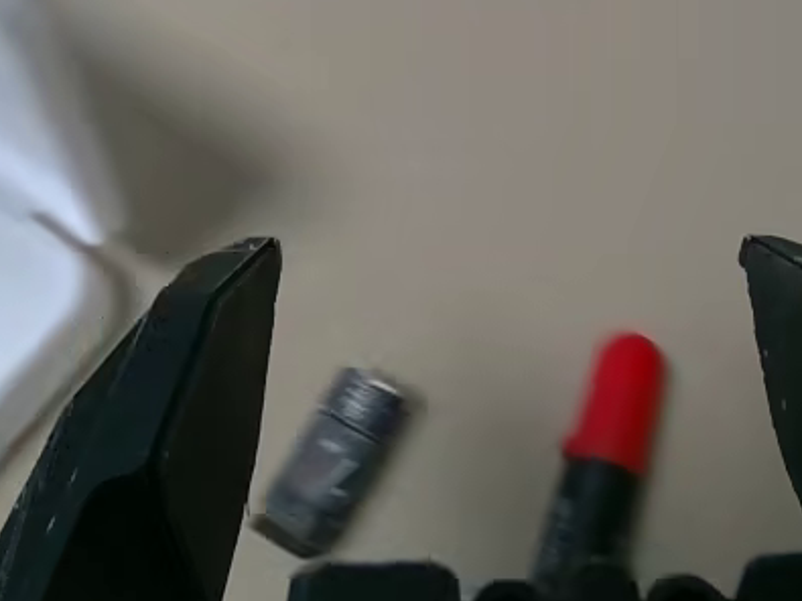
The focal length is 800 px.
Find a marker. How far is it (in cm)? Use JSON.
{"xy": [608, 449], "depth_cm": 18.7}
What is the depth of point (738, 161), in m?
0.23
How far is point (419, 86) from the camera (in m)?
0.25
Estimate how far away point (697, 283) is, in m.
0.21
